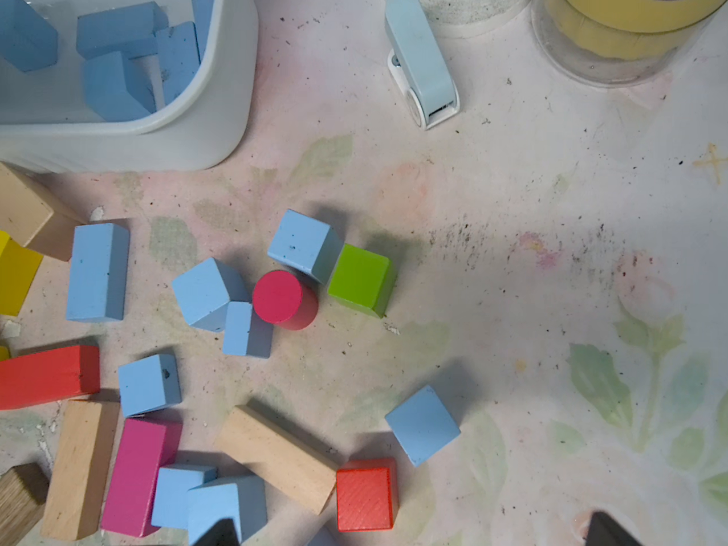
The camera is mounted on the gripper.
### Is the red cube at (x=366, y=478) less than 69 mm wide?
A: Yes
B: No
A

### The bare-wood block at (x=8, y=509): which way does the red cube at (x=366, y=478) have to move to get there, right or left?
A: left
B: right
A

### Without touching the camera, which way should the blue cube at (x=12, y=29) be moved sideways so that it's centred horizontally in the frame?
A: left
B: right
B

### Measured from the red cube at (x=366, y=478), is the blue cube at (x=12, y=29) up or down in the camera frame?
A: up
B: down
A

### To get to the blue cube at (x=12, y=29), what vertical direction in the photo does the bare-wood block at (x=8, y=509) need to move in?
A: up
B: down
A

